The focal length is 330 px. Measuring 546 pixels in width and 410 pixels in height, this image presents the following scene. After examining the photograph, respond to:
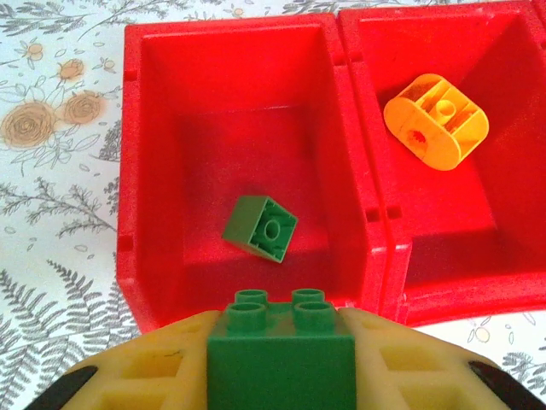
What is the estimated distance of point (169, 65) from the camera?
7.85 inches

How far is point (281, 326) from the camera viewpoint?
0.079 m

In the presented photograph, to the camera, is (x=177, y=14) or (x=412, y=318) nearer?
(x=412, y=318)

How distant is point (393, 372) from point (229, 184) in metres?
0.191

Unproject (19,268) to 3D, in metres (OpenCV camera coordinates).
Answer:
(-0.170, 0.042, 0.218)

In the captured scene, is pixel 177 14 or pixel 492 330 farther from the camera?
pixel 177 14

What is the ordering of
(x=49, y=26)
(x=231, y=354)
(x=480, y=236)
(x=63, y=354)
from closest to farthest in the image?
(x=231, y=354) < (x=63, y=354) < (x=480, y=236) < (x=49, y=26)

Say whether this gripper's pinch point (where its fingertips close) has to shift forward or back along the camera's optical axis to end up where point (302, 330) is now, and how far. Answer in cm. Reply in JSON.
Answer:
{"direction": "back", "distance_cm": 1.7}

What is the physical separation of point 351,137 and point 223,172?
106 mm

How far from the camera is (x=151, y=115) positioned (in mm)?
184

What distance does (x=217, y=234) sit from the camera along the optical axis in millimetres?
226

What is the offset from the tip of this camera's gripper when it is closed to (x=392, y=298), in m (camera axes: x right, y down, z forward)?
(0.057, 0.012, 0.073)

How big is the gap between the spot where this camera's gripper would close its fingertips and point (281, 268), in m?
0.127

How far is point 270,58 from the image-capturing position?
20.6 centimetres

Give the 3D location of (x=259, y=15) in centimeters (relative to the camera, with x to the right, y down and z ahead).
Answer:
(-1.4, -16.6, 28.9)

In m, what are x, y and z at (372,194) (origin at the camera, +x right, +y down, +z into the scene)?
(0.046, -0.005, 0.157)

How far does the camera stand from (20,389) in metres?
0.197

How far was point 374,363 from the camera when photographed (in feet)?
0.208

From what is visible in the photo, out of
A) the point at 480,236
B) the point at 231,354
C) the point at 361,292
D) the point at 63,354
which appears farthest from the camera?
the point at 480,236

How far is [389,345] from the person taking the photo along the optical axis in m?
0.071

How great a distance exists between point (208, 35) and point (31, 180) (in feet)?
0.548

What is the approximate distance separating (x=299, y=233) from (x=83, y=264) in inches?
5.76

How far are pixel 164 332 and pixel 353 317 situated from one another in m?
0.046

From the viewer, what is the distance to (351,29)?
18.6 centimetres

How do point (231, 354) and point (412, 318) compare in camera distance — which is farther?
point (412, 318)

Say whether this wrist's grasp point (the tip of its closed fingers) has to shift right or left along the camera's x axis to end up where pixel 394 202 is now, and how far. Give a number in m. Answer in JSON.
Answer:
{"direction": "right", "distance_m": 0.054}
